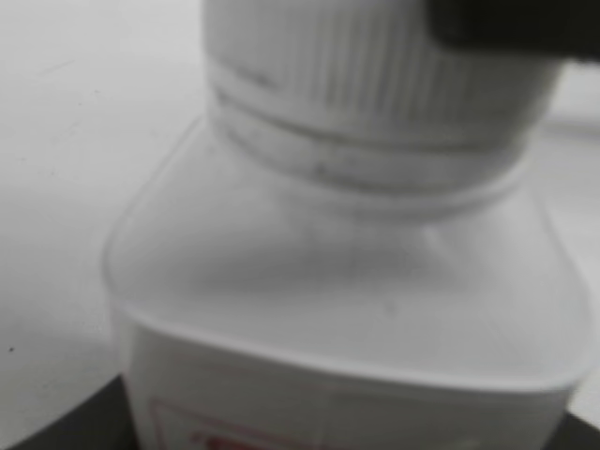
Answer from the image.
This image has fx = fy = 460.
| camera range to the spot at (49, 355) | 18.0 cm |
